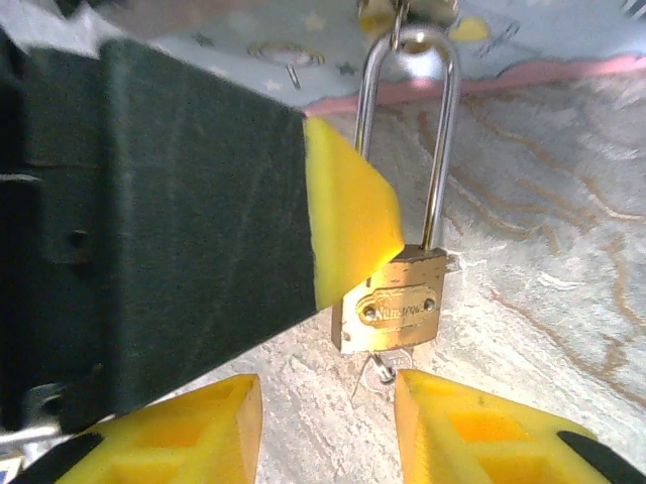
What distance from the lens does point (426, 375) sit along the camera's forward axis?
8.6 cm

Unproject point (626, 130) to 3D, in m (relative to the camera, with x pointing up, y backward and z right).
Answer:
(0.028, -0.099, 0.076)

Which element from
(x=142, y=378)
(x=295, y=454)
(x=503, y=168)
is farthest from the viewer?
(x=295, y=454)

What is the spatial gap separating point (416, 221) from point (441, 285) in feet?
0.10

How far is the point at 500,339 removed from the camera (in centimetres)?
10.6

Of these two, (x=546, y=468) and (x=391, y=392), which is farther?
(x=391, y=392)

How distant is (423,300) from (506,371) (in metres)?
0.03

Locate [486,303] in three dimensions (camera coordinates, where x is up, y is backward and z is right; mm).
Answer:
(-17, -110, 45)

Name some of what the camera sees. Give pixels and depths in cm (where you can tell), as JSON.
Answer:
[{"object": "small silvery key", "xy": [382, 369], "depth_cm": 12.2}, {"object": "pastel tin", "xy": [252, 45]}, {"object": "brass padlock", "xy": [394, 308], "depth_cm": 9.7}]

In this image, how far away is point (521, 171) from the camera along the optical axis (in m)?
0.11

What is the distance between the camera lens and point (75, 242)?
5.2 cm

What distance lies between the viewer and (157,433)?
2.74 inches

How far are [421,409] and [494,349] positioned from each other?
0.148 ft

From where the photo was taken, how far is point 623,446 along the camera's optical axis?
0.09 m

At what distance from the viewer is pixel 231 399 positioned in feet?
0.25

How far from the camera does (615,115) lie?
10.1 centimetres

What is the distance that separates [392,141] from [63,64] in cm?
10.3

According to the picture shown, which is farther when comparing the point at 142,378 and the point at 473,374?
the point at 473,374
